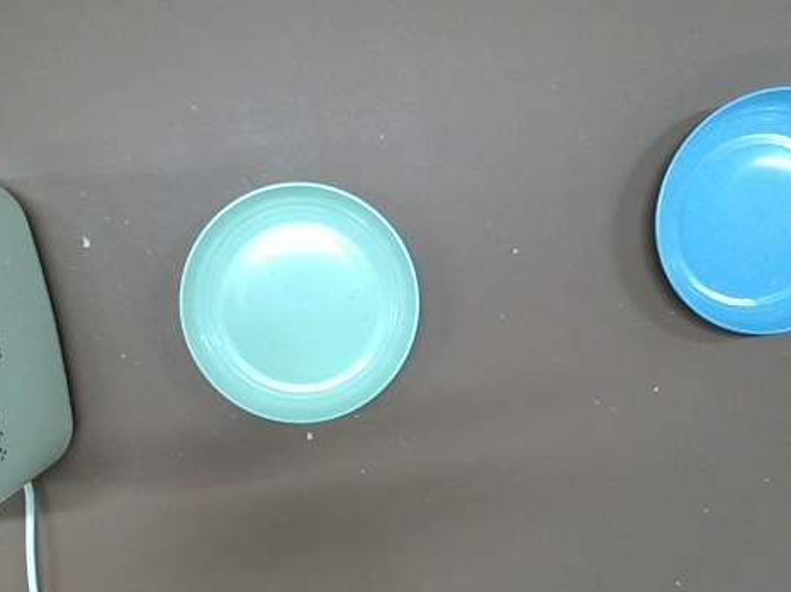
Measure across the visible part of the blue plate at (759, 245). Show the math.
Real size ~ 19.6 cm
Opposite edges: (759, 92), (759, 333)
Size in pixels = 333 - 92 = 241 px
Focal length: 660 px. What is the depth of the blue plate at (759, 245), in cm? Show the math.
Depth = focal length * real size / size in pixels = 660 * 19.6 / 241 = 53.7 cm
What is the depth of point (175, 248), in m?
0.559
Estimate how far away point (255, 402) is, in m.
0.568
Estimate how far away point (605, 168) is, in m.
0.551
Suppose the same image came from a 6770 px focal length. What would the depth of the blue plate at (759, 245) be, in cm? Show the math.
Depth = focal length * real size / size in pixels = 6770 * 19.6 / 241 = 550.6 cm
